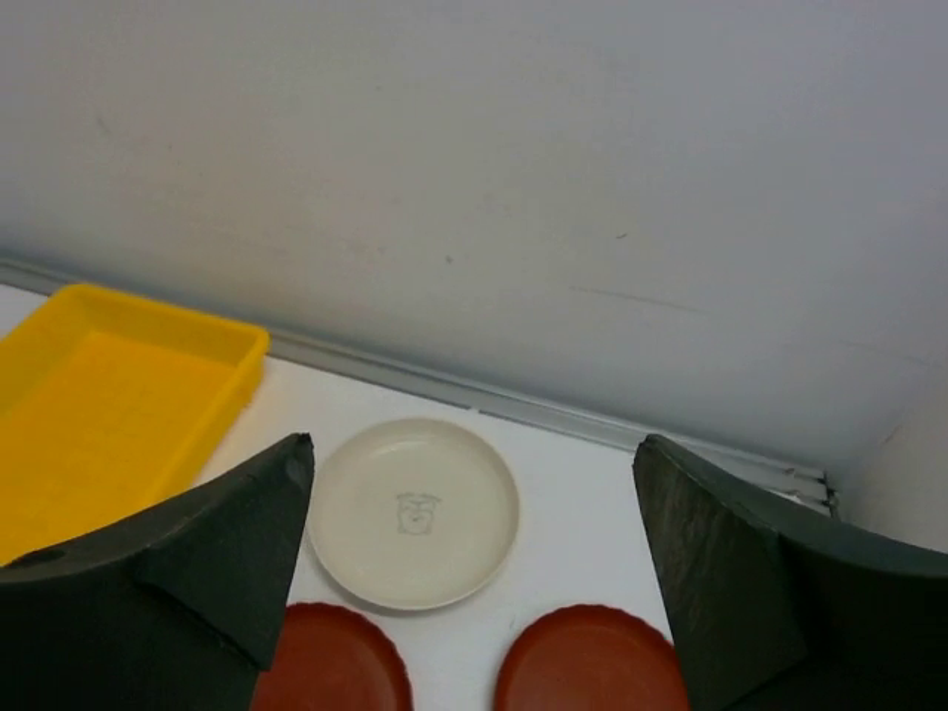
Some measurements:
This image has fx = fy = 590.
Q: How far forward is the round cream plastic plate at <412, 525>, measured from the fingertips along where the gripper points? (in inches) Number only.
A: 6.5
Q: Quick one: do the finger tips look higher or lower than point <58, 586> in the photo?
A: Higher.
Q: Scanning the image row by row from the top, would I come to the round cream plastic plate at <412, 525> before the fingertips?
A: No.
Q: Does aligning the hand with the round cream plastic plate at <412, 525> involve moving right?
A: No.
